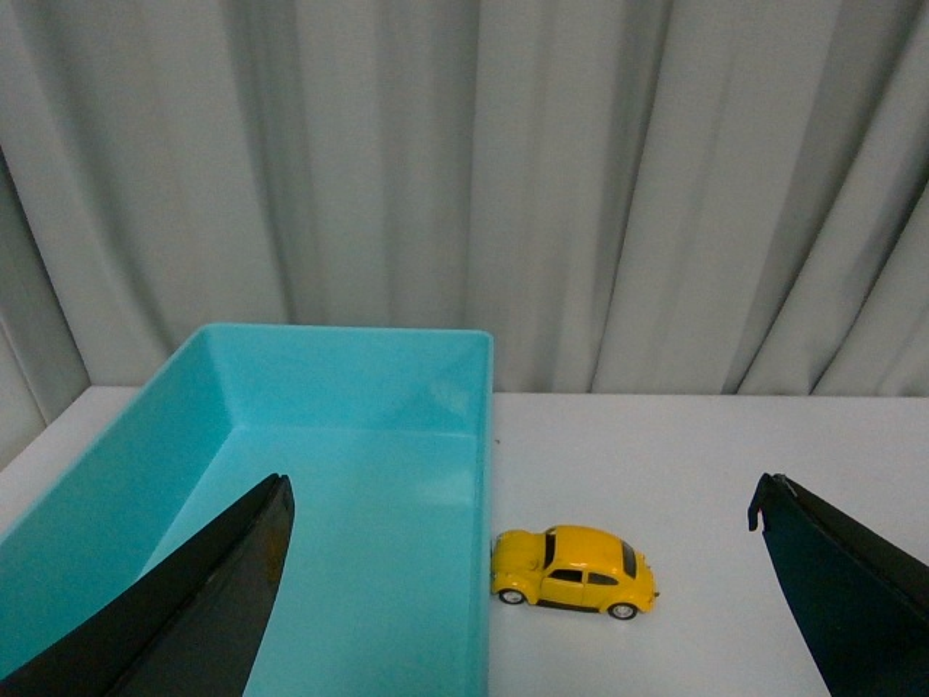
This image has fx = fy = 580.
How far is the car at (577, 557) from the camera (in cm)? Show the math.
True span ≈ 5.2 cm
Endpoints: (570, 609), (582, 526)
Apparent span = √((582 - 570)² + (609 - 526)²) = 84 px
Depth = focal length · true span / apparent span = 580 · 5.2 / 84 = 35.9 cm
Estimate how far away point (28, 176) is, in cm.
45.4
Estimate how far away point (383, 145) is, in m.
0.441
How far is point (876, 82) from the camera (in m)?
0.420
